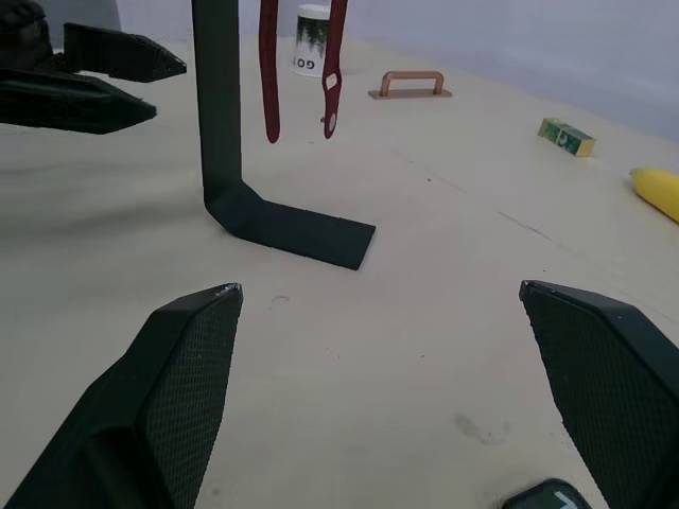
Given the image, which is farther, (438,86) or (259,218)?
(438,86)

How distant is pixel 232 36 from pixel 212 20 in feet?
0.054

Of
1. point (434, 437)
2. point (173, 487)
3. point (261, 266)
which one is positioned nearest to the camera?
point (173, 487)

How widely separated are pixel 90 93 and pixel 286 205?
0.157 meters

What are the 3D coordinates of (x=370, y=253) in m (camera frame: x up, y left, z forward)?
(-0.001, -0.022, 0.298)

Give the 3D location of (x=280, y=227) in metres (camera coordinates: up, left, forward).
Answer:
(0.018, 0.044, 0.308)

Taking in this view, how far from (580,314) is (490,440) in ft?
0.453

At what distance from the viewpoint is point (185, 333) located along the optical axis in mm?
70

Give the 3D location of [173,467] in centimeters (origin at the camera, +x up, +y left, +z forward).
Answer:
(-3.3, 2.6, 6.3)

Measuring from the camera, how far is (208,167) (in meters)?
0.274

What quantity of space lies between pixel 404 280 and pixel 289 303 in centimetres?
8.0

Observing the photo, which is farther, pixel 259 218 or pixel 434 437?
pixel 259 218

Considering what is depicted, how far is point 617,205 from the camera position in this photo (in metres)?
0.401

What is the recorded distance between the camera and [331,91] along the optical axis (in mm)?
225

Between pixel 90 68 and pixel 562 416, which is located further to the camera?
pixel 90 68

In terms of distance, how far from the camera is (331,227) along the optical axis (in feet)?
1.034

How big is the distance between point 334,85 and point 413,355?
15.3 cm

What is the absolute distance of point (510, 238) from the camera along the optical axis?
1.094 feet

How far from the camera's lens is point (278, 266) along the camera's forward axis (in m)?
0.277

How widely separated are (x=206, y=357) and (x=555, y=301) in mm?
72

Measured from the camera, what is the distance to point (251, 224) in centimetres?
30.7

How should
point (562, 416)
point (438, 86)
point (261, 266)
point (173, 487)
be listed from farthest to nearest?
point (438, 86) > point (261, 266) > point (562, 416) > point (173, 487)

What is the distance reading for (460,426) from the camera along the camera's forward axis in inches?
7.73
